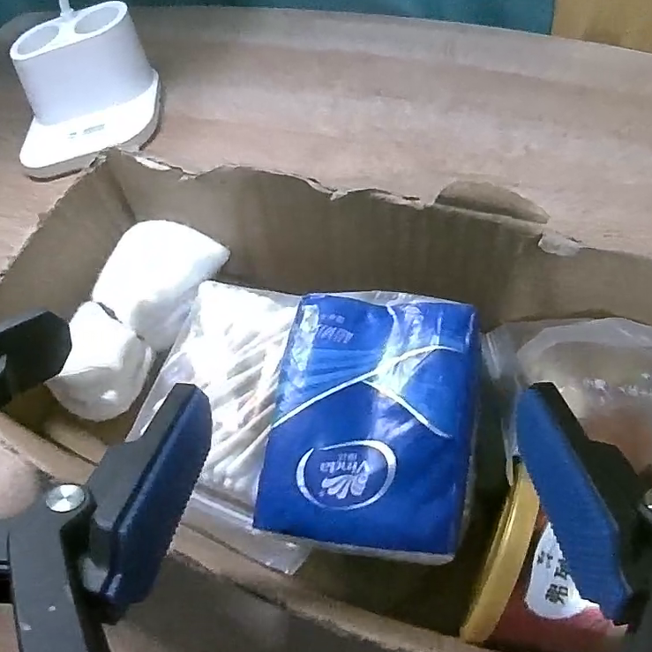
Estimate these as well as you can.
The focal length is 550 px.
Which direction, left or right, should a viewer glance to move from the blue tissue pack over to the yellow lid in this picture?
Right
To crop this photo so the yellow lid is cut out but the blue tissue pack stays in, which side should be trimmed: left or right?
Right
